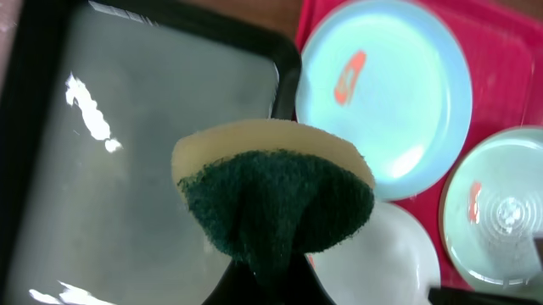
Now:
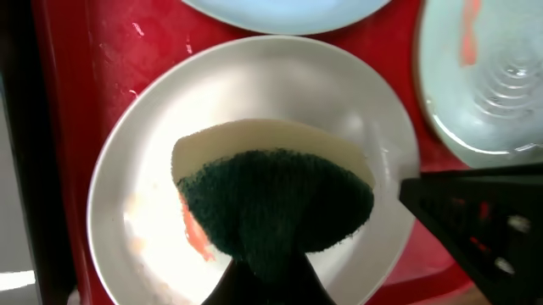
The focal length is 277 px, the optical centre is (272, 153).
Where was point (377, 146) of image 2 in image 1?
[414, 263]
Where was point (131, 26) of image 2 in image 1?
hidden
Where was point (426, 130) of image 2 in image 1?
[446, 259]
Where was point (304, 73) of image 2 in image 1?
[378, 216]
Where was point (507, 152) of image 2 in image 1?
[502, 283]
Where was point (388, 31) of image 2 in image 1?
[425, 196]
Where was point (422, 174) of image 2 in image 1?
[441, 287]
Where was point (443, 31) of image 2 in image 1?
[458, 200]
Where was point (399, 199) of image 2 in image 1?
[427, 299]
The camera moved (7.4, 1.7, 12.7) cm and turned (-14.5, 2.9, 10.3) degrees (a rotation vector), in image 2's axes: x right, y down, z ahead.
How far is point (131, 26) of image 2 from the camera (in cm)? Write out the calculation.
Same point in image 1: hidden, so can't triangulate
Estimated depth: about 12.6 cm
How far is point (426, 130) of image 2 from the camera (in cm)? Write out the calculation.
Same point in image 1: (446, 259)
Lens distortion: small
Corrected for the turn = (446, 259) rotated by (14.5, -2.9, -10.3) degrees = (428, 154)
Disparity in y = 154 - 130 = 24 px
Pixels from centre = 154 - 153 = 1 px
Depth = (focal length * move down - pixels from centre * move ahead) / disparity = (277 * 1.7 - 1 * 12.7) / 24 = (470.9 - 12.7) / 24 = 458.2 / 24 = 19.1 cm
